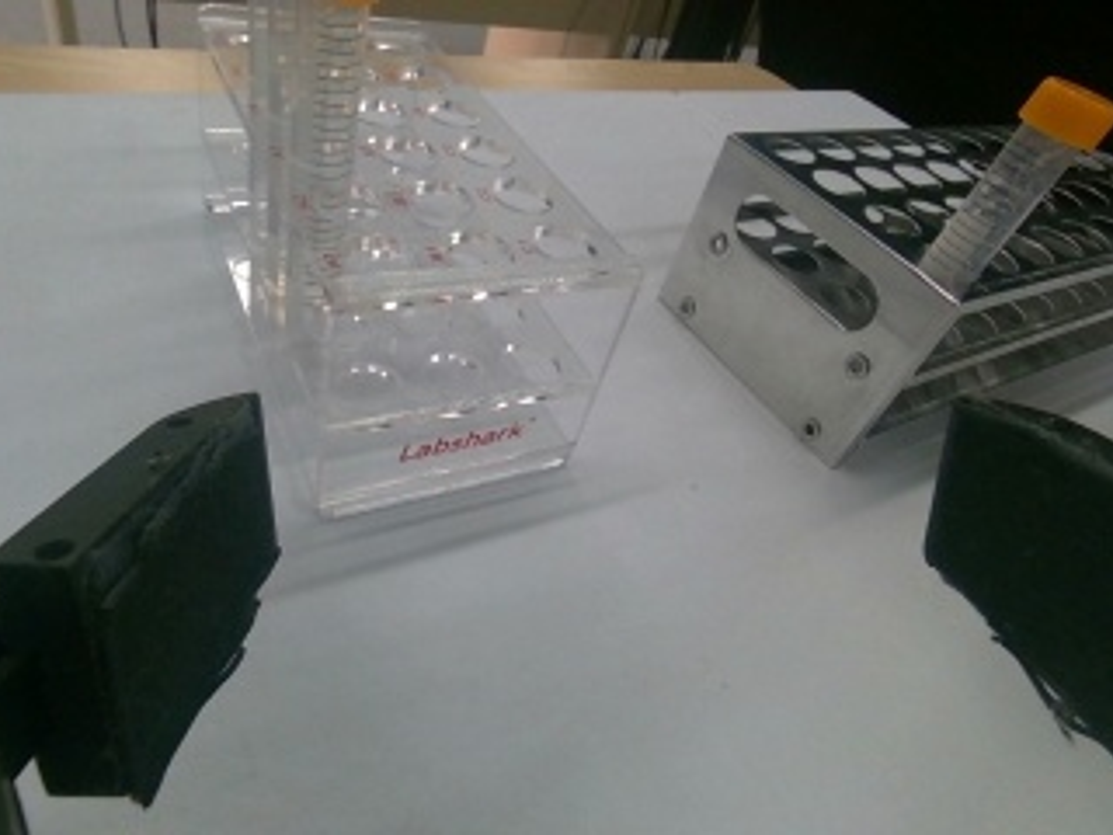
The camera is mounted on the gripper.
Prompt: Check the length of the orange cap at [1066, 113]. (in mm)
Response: 20 mm

